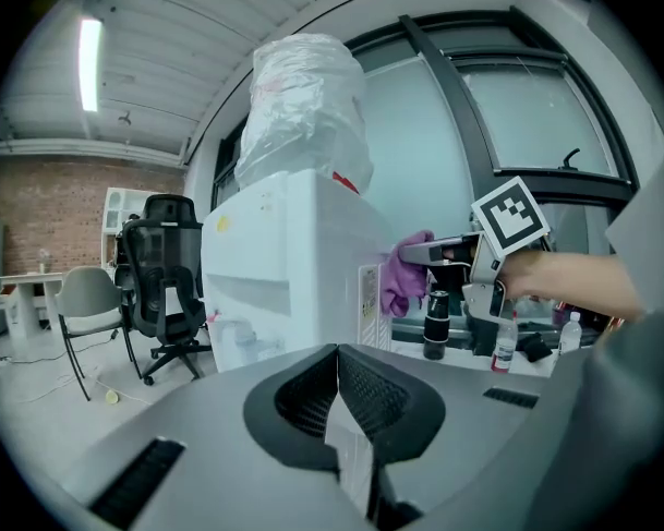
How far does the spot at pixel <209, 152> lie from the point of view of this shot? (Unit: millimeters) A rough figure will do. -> 1722 millimeters
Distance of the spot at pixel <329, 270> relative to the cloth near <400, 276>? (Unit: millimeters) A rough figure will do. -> 147 millimeters
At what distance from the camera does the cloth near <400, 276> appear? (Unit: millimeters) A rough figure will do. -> 241 millimeters
